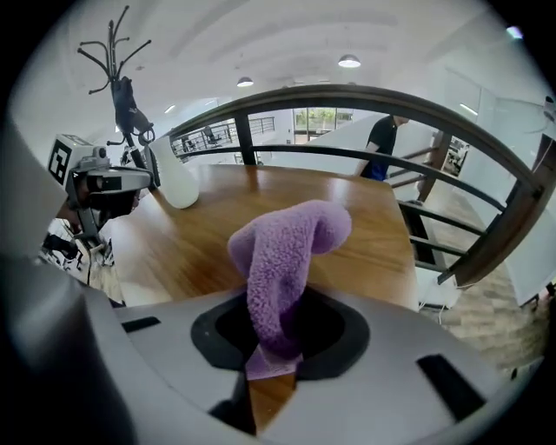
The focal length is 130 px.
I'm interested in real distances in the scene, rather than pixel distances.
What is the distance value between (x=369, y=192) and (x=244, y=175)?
42.0 cm

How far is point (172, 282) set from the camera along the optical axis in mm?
169

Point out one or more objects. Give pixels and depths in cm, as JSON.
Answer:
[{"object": "purple cloth", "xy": [287, 253], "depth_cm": 7.9}]

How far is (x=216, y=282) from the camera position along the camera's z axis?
0.171m

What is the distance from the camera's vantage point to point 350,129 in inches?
55.50

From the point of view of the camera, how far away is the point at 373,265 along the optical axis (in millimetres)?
170

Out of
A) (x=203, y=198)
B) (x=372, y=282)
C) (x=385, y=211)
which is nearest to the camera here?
(x=372, y=282)

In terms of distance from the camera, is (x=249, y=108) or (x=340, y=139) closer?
(x=249, y=108)

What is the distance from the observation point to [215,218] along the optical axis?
288 mm

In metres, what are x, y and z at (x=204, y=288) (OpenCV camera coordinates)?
(-0.114, 0.105, 0.163)

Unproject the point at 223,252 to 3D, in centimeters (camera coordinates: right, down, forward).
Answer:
(-10.1, 6.0, 21.3)

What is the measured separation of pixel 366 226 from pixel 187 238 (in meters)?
0.371

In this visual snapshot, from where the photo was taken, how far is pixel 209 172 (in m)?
0.559

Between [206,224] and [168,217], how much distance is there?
16.2 centimetres

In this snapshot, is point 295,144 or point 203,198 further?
point 295,144

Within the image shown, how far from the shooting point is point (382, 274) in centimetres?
15.6

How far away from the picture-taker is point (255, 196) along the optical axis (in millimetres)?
342

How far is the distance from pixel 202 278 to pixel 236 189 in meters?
0.283
